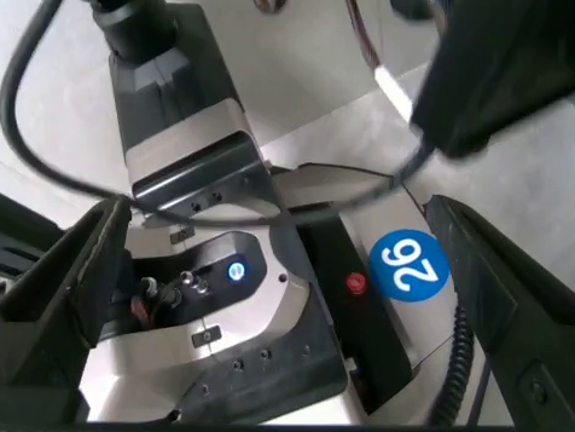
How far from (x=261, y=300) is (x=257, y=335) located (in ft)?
0.101

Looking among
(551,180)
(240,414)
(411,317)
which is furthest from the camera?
(551,180)

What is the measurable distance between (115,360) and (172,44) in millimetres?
384

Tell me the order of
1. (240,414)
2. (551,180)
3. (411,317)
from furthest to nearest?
(551,180)
(411,317)
(240,414)

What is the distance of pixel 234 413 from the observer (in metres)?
0.348

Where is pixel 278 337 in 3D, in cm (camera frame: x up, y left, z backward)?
(-10.9, 0.9, -35.5)

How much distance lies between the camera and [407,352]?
50.7 centimetres

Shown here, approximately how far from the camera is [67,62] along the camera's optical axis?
60.7 centimetres

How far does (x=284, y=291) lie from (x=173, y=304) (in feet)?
0.392

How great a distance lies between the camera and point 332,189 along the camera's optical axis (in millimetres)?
608

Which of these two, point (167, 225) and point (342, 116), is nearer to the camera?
point (167, 225)

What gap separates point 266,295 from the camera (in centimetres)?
35.7

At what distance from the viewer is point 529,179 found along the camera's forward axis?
30.27 inches

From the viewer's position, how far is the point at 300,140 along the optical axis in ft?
3.139

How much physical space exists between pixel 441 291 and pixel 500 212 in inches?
13.22

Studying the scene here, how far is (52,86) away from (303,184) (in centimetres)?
45.6

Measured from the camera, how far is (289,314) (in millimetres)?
353

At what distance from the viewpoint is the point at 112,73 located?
0.527 metres

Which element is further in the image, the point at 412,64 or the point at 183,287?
the point at 412,64

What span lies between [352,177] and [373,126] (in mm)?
335

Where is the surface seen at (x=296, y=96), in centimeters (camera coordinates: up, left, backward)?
(26.7, -1.8, -87.7)

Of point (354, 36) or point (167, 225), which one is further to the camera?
point (354, 36)

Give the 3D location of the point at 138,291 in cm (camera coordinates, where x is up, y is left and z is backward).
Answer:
(-7.5, 14.9, -37.9)
